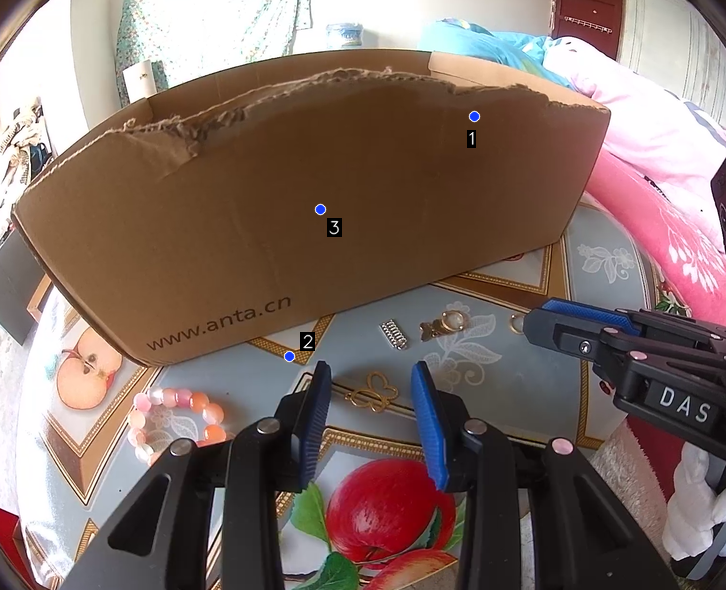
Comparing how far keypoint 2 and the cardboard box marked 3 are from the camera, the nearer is the cardboard box marked 3.
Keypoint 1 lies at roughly 87 mm from the camera.
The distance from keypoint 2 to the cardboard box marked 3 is 72 mm.
